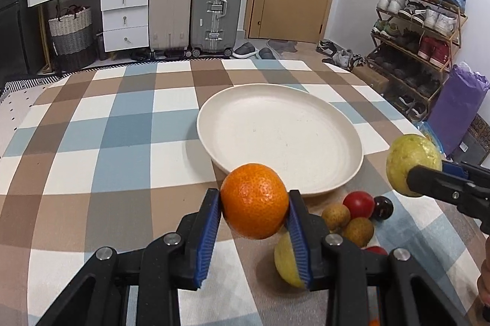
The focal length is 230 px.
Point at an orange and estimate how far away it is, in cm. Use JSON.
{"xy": [254, 196], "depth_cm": 10.3}
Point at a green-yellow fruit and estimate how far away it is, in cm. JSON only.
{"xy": [410, 150], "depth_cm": 14.2}
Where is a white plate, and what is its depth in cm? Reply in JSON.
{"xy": [285, 128], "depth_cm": 30.0}
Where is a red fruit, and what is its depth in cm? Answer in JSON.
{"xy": [360, 204], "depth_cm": 18.9}
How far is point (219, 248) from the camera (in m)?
0.169
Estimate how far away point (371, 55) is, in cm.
158.9
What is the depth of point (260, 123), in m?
0.300
